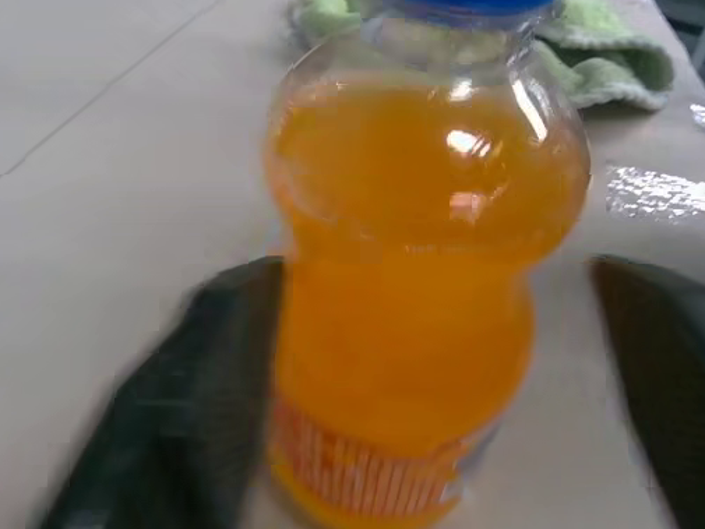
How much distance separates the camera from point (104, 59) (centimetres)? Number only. 34.1
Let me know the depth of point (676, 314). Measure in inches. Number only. 2.9
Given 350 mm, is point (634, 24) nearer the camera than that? no
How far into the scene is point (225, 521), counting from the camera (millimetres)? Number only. 72
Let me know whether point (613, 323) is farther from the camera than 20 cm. no
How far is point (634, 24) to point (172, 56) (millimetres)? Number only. 379
